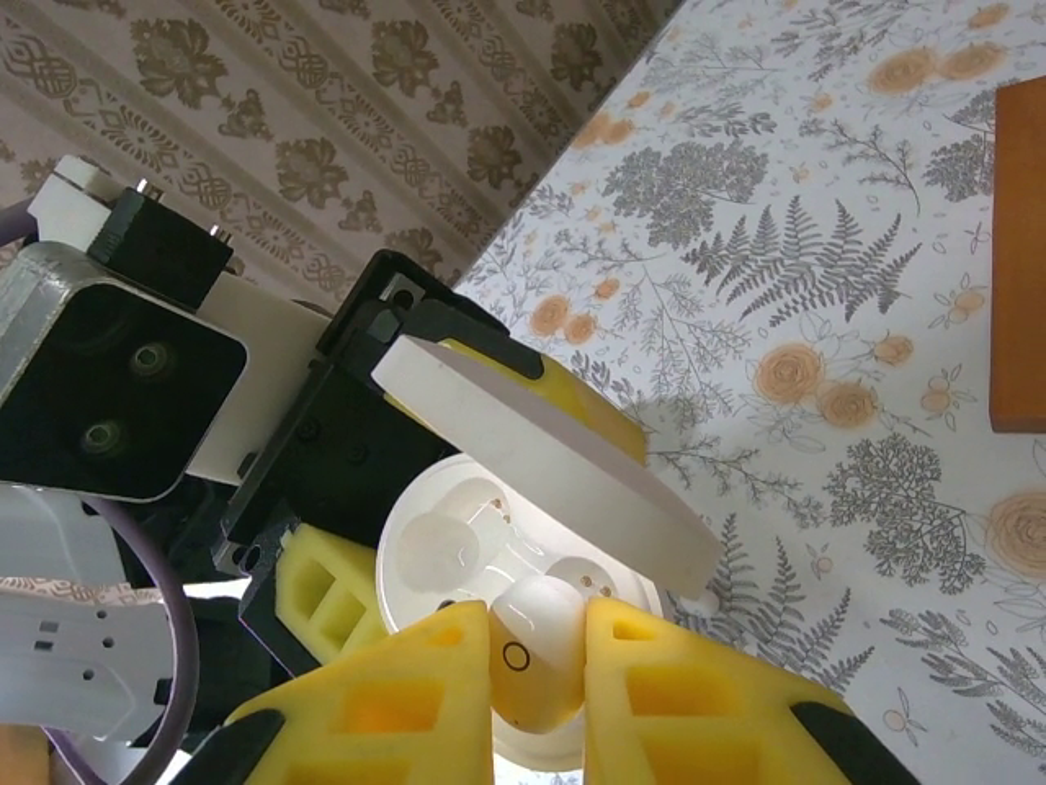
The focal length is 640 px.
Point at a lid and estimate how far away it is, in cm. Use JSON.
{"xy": [531, 445], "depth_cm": 7.3}
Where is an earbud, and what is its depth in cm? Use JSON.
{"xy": [540, 614], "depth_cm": 8.6}
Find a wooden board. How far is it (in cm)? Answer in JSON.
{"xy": [1019, 236], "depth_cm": 32.3}
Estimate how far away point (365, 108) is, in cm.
60.9
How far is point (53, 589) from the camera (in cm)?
35.7
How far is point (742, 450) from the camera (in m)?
0.381
